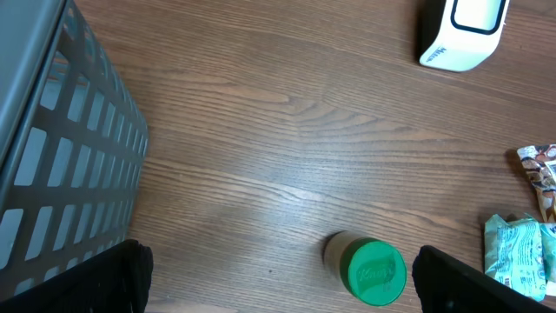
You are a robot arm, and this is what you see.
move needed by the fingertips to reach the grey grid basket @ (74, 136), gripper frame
0.112 m left, then 0.015 m up, then 0.073 m forward
